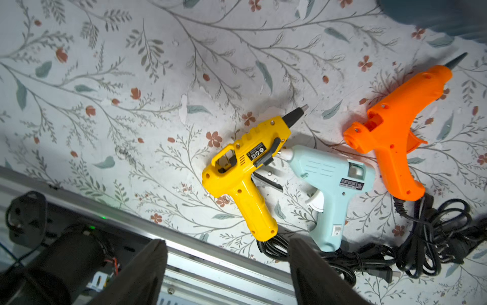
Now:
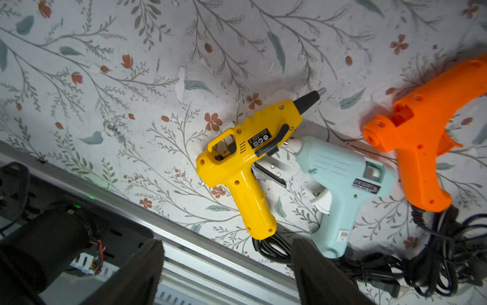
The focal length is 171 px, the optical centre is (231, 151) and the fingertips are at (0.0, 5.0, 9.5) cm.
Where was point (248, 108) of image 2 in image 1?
[244, 124]
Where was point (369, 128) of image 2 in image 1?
[348, 134]
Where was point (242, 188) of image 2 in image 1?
[244, 196]
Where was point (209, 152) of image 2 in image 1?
[213, 167]
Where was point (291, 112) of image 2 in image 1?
[281, 127]
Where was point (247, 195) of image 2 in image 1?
[249, 202]
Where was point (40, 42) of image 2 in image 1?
[57, 82]
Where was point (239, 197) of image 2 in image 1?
[242, 204]
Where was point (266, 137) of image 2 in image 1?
[262, 149]
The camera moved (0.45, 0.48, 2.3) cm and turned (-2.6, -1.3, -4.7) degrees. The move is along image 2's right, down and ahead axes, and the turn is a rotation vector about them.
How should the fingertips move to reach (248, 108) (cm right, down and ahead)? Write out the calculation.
In image 1: (244, 124)
Lens distortion: small
Without the rotation = (244, 124) rotated by (2.6, 1.3, 4.7) degrees = (251, 117)
Disparity in y = 117 − 108 = 9 px, too small to triangulate
Depth ≈ 17.1 cm
Right of the camera ≈ 1.7 cm
Down from the camera ≈ -4.0 cm
From the fingertips = (right, down, depth) − fingertips = (1.7, -4.0, 17.1) − (0.0, 5.0, 9.5) = (1.7, -9.0, 7.6) cm
Between the fingers? no
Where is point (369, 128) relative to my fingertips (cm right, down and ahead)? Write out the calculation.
In image 1: (348, 134)
Lens distortion: small, but non-square pixels can throw off triangulation
Depth ≈ 16.0 cm
Right of the camera ≈ 13.0 cm
Down from the camera ≈ -2.0 cm
From the fingertips = (right, down, depth) − fingertips = (13.0, -2.0, 16.0) − (0.0, 5.0, 9.5) = (13.0, -7.0, 6.5) cm
Between the fingers? no
